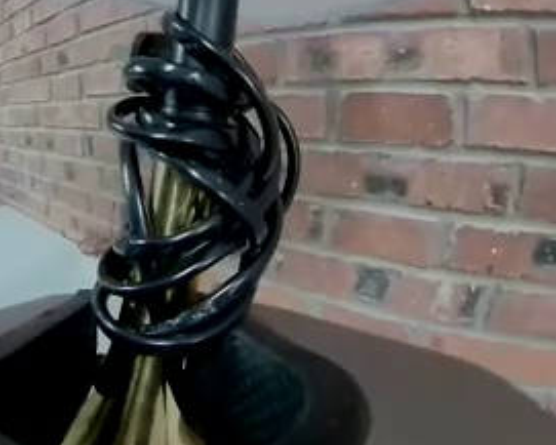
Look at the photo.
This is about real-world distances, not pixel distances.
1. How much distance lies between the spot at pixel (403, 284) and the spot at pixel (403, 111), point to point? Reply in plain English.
The actual distance between the spot at pixel (403, 284) and the spot at pixel (403, 111) is close to 175 mm.
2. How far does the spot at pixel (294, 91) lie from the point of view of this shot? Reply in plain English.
From the lens, the spot at pixel (294, 91) is about 328 mm away.
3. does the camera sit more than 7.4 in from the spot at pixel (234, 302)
No
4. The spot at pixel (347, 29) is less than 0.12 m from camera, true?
No
